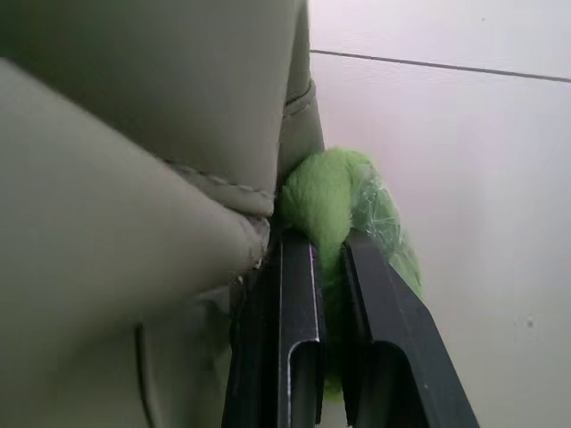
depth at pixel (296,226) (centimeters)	8.2
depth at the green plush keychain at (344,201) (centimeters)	8.4
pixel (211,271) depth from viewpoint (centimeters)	6.1
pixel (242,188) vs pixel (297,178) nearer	pixel (242,188)
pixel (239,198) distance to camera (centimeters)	6.3
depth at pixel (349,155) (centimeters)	9.2
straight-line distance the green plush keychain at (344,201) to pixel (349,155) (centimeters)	1.5
